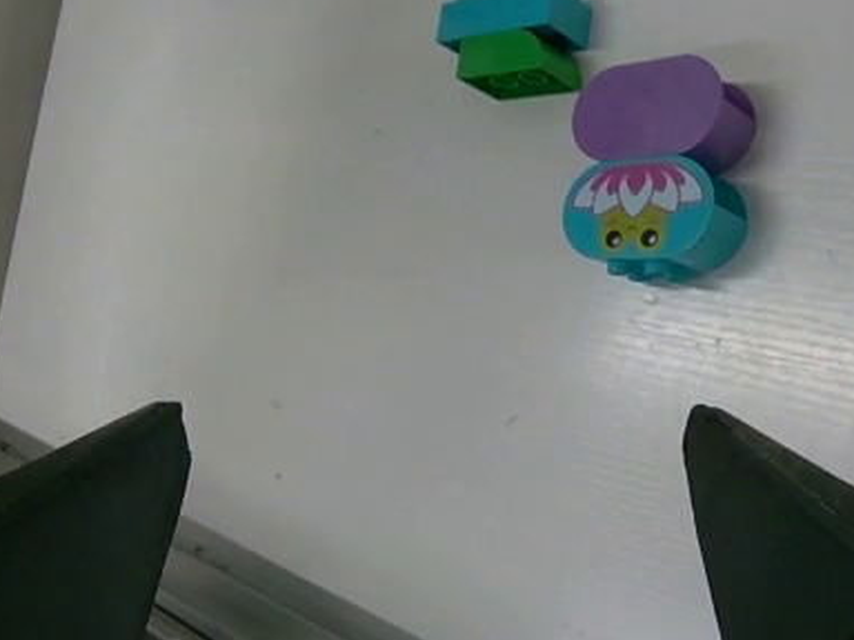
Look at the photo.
- Is the purple lego @ column 666, row 107 narrower than a width of 6.4 centimetres?
= Yes
- What vertical direction in the picture is the purple lego @ column 666, row 107 from the teal-on-green lego @ column 543, row 7, up or down?
= down
- right or left: to end up in the horizontal centre of the frame, which way does the purple lego @ column 666, row 107 move?
= left
